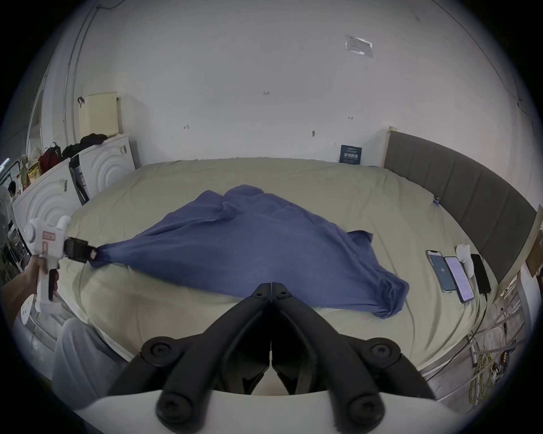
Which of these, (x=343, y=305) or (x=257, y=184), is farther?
(x=257, y=184)

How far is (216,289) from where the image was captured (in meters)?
0.258

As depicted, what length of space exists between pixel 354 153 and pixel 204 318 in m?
1.339

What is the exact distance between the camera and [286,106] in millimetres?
952

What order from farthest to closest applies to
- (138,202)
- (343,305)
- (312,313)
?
(138,202), (343,305), (312,313)

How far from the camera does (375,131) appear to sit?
0.969m

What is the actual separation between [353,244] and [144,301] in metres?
0.452

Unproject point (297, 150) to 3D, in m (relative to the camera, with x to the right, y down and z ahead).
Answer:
(0.194, -0.500, 1.127)

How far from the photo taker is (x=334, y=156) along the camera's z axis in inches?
44.36

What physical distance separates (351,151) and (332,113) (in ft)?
1.078

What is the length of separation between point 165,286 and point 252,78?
4.128 ft

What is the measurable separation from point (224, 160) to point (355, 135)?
97.9 centimetres

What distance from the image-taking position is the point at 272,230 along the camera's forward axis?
0.371 m

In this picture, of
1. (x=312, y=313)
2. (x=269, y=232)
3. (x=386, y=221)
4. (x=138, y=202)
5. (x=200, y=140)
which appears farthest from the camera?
(x=200, y=140)

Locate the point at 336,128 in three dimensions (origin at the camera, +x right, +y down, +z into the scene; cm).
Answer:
(47.9, -65.2, 101.1)

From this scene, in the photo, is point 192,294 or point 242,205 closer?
point 192,294

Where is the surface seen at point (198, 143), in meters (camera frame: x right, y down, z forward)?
(-0.595, -0.596, 1.124)

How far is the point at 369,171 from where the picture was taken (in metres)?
0.858

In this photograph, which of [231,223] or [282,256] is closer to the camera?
[282,256]

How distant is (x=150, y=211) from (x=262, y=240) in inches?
17.18

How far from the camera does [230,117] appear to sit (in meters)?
1.013

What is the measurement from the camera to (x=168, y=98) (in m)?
0.894

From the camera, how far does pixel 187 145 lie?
113.5cm
